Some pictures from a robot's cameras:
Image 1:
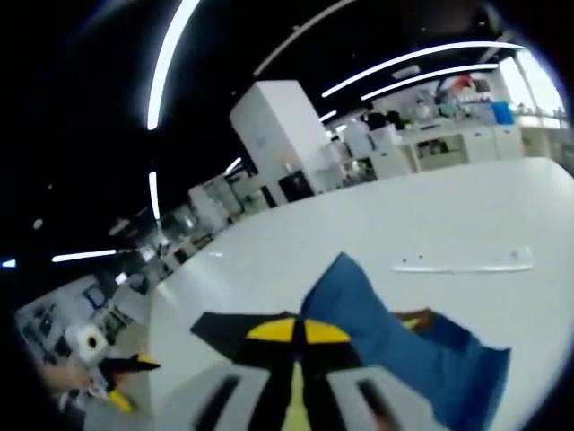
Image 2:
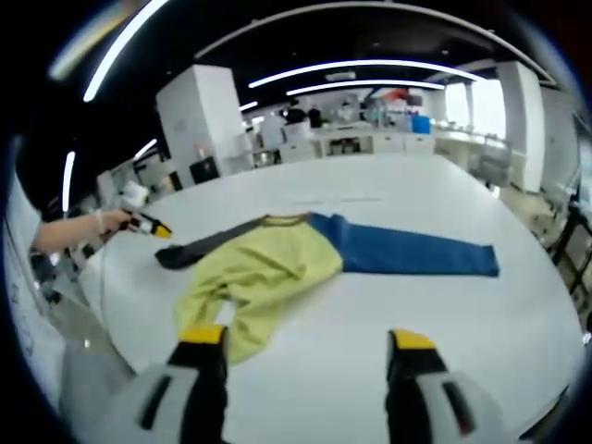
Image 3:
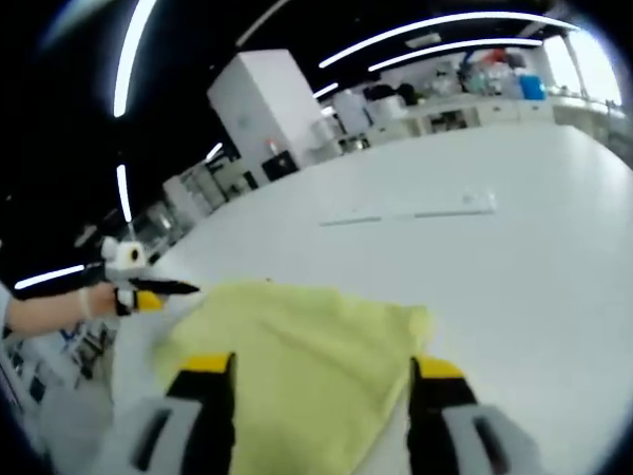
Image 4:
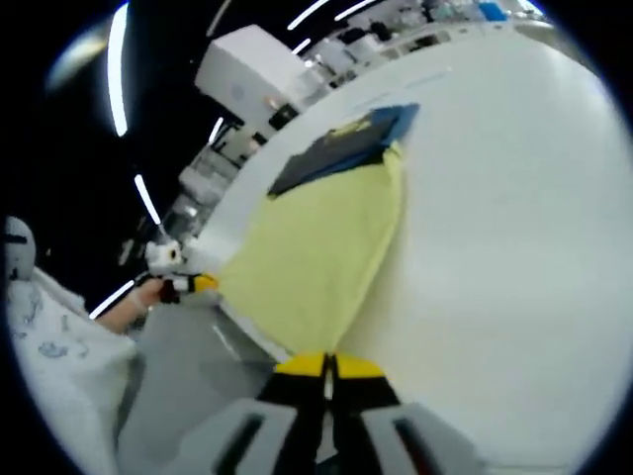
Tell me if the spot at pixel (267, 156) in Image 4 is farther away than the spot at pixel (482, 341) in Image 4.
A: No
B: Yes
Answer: B
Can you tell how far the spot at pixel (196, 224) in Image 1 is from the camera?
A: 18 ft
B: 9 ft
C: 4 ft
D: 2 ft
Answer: A
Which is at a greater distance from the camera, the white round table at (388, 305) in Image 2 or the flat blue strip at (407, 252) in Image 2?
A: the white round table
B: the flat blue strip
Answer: B
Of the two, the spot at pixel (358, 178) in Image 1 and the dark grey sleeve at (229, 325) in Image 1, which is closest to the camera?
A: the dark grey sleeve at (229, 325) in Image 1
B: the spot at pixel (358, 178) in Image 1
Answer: A
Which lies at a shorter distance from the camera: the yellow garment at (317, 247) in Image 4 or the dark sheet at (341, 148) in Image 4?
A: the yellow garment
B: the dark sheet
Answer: A
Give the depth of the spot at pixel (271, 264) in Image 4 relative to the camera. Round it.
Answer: 1 ft.
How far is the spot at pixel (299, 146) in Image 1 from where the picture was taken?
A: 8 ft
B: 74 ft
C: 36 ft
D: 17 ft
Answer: A
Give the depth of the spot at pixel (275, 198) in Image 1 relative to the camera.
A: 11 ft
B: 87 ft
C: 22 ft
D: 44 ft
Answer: A
